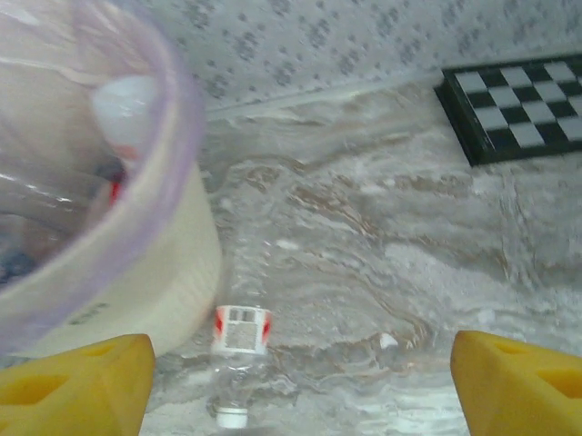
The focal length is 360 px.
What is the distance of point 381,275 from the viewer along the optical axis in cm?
47.7

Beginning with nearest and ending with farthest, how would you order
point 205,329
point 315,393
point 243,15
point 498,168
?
point 315,393 < point 205,329 < point 243,15 < point 498,168

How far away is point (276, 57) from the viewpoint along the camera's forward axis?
576mm

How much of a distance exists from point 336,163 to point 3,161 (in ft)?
1.370

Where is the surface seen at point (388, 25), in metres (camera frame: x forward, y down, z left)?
(0.578, -0.315, -0.152)

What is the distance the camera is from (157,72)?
0.238 m

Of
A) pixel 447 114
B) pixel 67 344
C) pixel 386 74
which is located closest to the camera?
pixel 67 344

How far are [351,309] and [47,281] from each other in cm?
35.5

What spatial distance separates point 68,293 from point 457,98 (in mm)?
593

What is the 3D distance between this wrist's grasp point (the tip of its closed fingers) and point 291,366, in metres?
0.360

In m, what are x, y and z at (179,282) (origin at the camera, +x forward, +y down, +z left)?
(0.308, 0.056, 0.100)

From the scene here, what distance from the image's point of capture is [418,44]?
625 millimetres

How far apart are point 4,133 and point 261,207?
11.96 inches

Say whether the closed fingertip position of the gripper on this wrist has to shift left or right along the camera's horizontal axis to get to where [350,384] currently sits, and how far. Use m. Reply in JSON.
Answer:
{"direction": "right", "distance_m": 0.063}

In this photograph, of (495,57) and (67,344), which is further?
(495,57)

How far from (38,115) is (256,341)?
0.318 meters

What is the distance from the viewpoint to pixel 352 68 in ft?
2.083

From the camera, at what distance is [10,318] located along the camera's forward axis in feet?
0.554

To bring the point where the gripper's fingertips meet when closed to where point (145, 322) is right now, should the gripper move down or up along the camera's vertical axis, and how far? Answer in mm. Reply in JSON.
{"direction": "down", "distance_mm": 52}

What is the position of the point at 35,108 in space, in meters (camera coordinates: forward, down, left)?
(0.342, -0.107, 0.253)

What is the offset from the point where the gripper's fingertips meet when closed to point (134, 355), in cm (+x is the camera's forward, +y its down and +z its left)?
(-0.9, -0.3, 3.9)

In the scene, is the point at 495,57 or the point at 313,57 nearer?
the point at 313,57

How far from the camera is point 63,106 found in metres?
0.353

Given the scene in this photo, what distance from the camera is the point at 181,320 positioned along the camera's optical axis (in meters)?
0.367

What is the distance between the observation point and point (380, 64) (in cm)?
64.4

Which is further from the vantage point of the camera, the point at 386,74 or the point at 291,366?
the point at 386,74

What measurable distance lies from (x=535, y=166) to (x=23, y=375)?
2.176 ft
